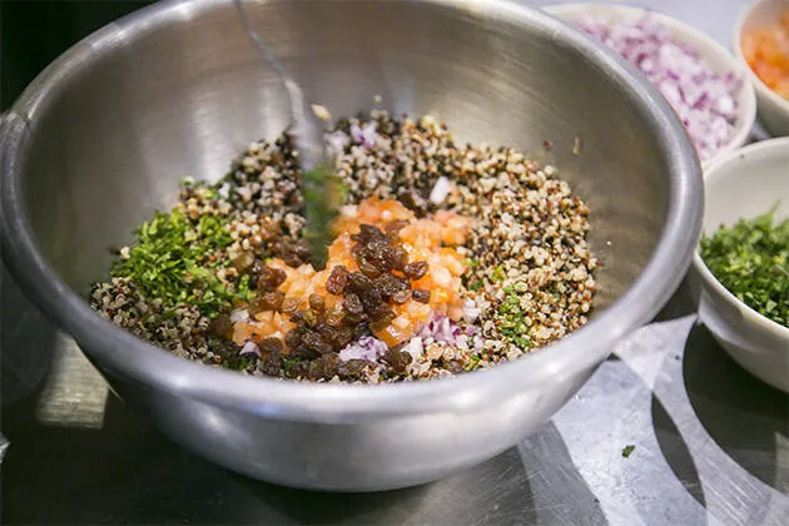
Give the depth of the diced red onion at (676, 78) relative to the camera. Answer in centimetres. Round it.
The depth is 65 centimetres.

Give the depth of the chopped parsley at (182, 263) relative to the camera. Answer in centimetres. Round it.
The depth is 55 centimetres.

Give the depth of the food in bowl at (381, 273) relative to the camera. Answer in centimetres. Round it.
The depth is 53 centimetres.

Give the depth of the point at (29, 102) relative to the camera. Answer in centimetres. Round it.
The depth is 49 centimetres.

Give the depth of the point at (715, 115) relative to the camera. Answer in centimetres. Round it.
The depth is 63 centimetres.

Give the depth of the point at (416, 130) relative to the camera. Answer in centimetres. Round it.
The depth is 59 centimetres.

